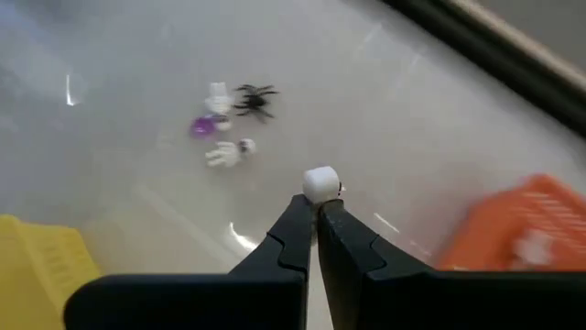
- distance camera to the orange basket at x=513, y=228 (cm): 21
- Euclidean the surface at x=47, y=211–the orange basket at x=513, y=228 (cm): 34
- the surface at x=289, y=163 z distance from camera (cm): 22
